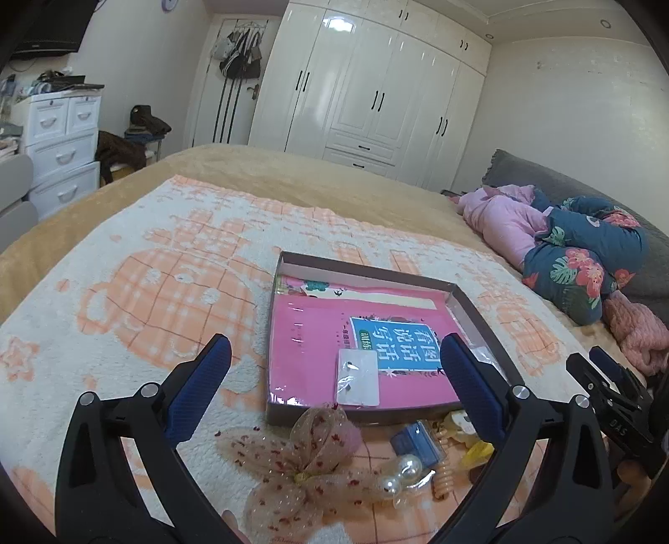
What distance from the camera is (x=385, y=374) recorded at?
25.4 cm

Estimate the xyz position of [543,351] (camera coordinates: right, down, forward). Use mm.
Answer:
(406, 165, 357)

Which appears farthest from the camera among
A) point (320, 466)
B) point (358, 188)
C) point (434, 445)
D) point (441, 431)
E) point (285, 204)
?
point (358, 188)

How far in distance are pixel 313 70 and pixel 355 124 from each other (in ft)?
2.38

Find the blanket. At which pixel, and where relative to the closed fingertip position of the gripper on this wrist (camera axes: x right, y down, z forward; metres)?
(138, 293), offset (-0.231, -0.003, 0.108)

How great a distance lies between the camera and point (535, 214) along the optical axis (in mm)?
764

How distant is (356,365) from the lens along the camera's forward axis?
24.1 cm

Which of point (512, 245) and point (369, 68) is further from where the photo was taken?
point (369, 68)

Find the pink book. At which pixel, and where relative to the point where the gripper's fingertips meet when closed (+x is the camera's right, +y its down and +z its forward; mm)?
(310, 335), offset (-27, 41, 147)

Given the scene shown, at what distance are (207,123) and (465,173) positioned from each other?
10.333ft

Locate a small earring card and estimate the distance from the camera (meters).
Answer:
(358, 378), 0.230 meters

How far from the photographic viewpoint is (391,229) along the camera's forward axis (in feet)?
2.22

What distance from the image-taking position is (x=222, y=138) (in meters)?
2.68

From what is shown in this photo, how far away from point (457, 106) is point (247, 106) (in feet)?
7.98

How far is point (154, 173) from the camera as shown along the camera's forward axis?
60.6cm

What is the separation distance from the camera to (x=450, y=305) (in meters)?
0.41

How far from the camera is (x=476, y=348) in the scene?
31.0 centimetres

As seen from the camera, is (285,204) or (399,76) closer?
(285,204)

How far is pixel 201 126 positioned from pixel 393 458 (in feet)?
11.48

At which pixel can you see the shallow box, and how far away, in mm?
[473, 315], 360 mm

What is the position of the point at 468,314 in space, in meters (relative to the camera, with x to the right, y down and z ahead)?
(0.216, 0.076, 0.371)

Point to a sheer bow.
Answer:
(301, 460)
